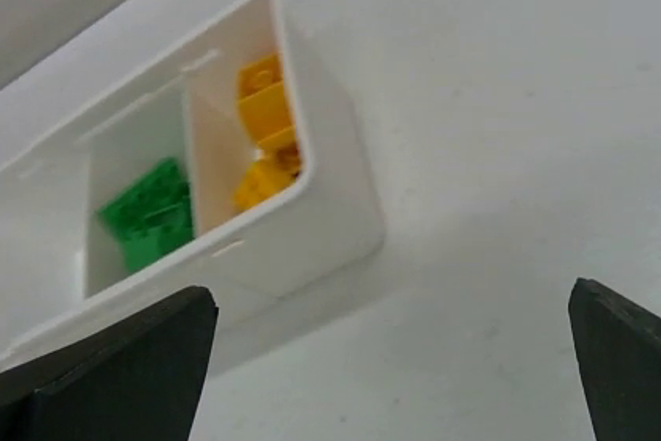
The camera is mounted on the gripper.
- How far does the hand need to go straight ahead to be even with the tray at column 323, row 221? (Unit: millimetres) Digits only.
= 115
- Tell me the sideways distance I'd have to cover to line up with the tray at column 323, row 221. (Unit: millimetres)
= left: 38
